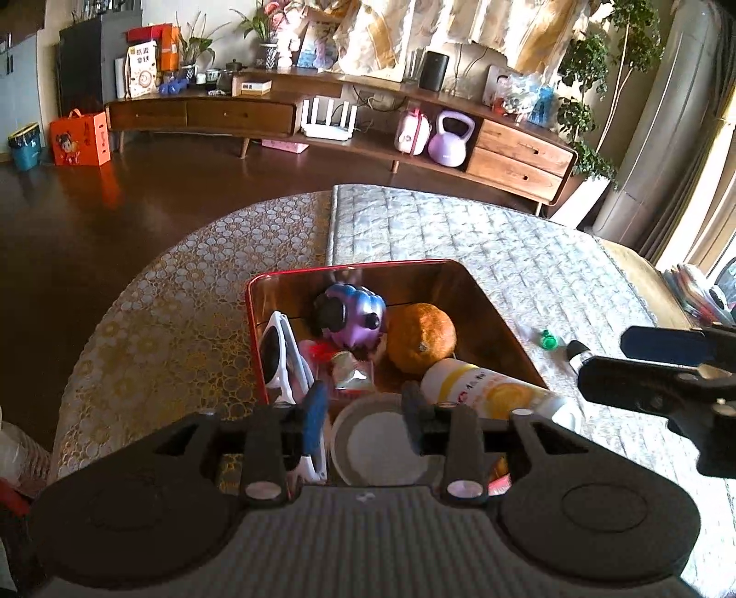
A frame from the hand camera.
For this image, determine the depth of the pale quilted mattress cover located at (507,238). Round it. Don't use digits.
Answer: Forty-seven centimetres
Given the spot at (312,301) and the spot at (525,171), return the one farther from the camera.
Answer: The spot at (525,171)
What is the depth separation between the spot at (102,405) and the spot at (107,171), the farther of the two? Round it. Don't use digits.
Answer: One hundred seventeen centimetres
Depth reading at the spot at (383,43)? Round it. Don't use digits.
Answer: One hundred twenty-nine centimetres
